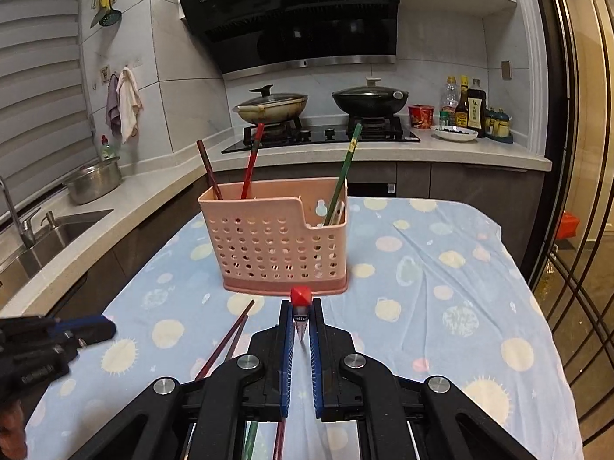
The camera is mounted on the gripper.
Operator: How wide must the gripper open to fit around the pink basket at pixel <277, 239>? Measure in centimetres.
Robot: About 18.3cm
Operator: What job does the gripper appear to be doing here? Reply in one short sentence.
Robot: It seems to be sorting thin coloured sticks between the table and a basket.
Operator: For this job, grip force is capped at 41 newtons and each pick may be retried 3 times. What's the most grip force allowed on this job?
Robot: 41 newtons
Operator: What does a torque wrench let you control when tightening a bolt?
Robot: How much turning force is applied
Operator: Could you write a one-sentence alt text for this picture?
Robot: A gripper reaches over a spotted blue tablecloth towards a pink basket in a kitchen.
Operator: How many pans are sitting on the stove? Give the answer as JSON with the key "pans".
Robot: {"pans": 2}
